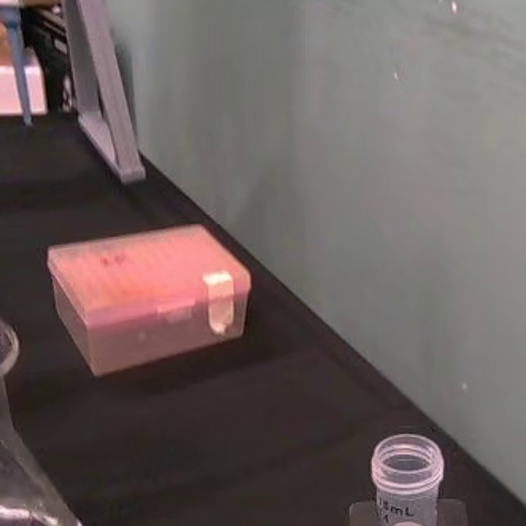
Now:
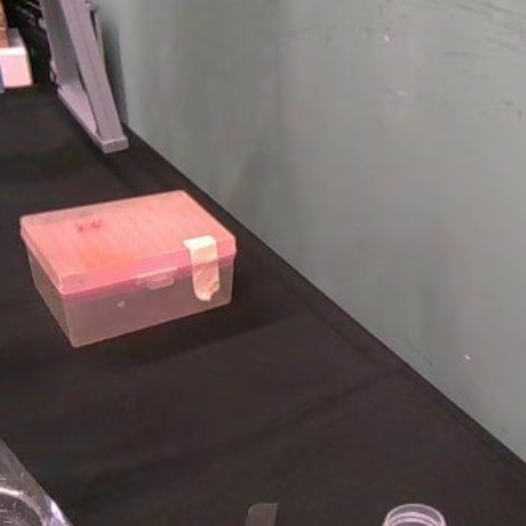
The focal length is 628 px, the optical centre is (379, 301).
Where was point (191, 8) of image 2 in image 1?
[206, 39]
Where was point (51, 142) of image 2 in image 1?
[72, 171]
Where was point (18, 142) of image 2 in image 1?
[41, 170]
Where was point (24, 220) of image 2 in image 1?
[52, 252]
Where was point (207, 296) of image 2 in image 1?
[221, 329]
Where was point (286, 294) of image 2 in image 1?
[296, 328]
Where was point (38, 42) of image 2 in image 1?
[53, 62]
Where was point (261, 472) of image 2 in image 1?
[270, 501]
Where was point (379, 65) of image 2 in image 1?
[387, 103]
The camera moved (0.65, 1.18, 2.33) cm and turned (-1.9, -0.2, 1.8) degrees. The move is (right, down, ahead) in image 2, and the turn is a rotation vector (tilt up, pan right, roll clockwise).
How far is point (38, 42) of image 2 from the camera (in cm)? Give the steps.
In image 1: (53, 62)
Lens distortion: small
With the camera's turn undone = (53, 62) rotated by (1.9, 0.2, -1.8) degrees = (44, 49)
Parallax in y = 49 - 42 = 7 px, too small to triangulate
Depth ≈ 150.3 cm
